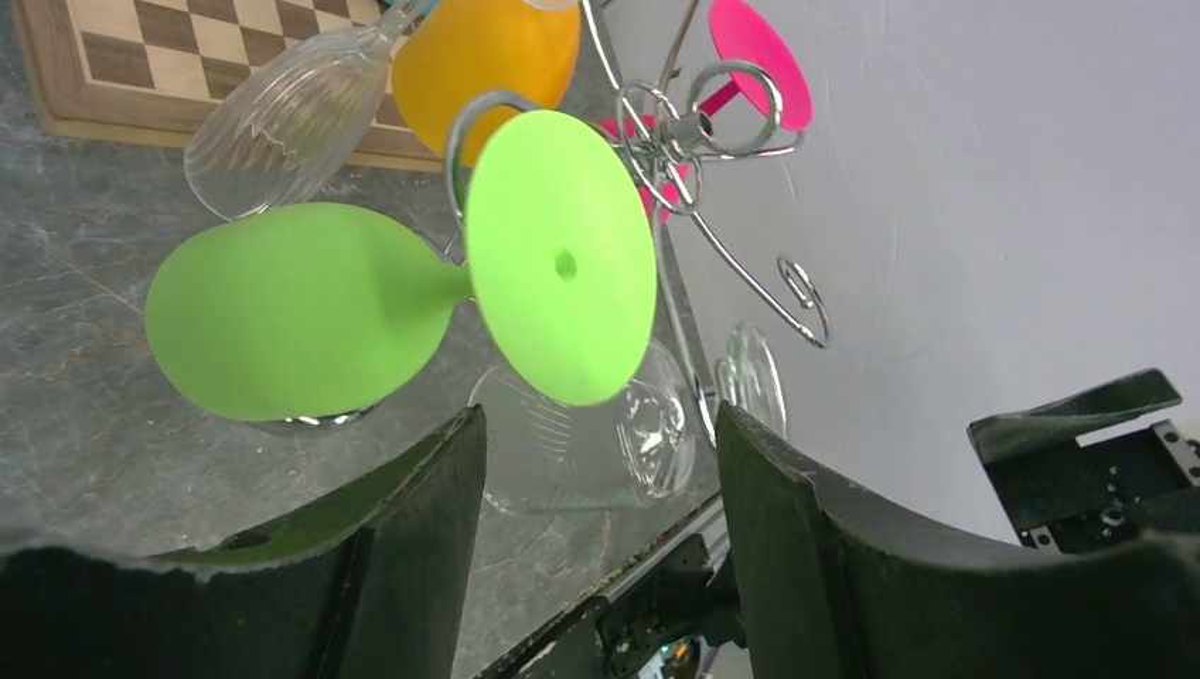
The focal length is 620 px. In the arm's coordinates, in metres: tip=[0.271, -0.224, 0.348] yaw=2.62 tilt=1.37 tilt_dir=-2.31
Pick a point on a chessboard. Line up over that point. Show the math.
Chessboard: at (135, 62)
Where the gripper would land: (181, 523)
Error right in the picture ≈ -0.097 m
Error up in the picture ≈ 0.263 m
Picture right, in the arm's axes = (cos(yaw), sin(yaw)) = (cos(2.62), sin(2.62)) = (-0.867, 0.498)
Picture up, in the arm's axes = (-sin(yaw), cos(yaw)) = (-0.498, -0.867)
Move = error right * picture right + error up * picture up = -0.097 * (-0.867, 0.498) + 0.263 * (-0.498, -0.867) = (-0.047, -0.276) m
Goal = tip + move = (0.271, -0.224) + (-0.047, -0.276) = (0.224, -0.500) m
Distance to move = sqrt((-0.047)^2 + (-0.276)^2) = 0.280 m
Lined up already (within 0.02 m)? 0.280 >= 0.02, so no
